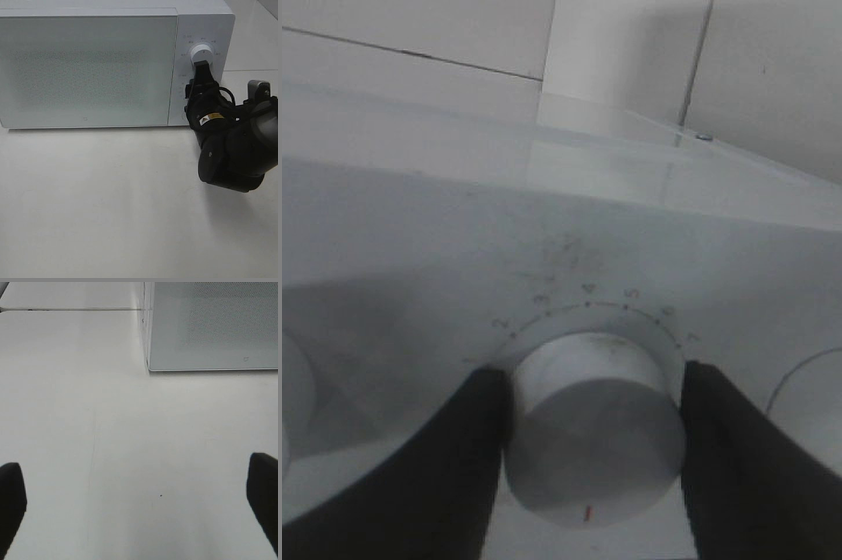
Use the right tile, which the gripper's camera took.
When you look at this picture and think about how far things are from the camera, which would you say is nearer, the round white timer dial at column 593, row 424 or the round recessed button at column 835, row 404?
the round white timer dial
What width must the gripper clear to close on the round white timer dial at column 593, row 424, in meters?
0.033 m
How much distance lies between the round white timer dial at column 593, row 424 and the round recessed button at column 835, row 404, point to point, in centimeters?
6.8 cm
